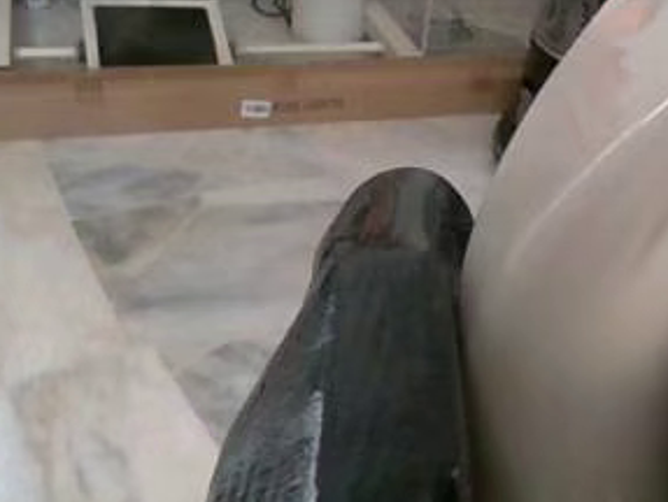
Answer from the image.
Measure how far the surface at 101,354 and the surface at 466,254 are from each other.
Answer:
Roughly 44.6 in
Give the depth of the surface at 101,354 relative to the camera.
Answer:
Roughly 45.8 in
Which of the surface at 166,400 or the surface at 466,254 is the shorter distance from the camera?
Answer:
The surface at 466,254
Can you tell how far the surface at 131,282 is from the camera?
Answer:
Roughly 50.3 in
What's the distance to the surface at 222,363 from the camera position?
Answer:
Roughly 45.7 in
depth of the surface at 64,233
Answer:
Roughly 53.3 in
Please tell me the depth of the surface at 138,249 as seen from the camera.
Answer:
Roughly 52.6 in
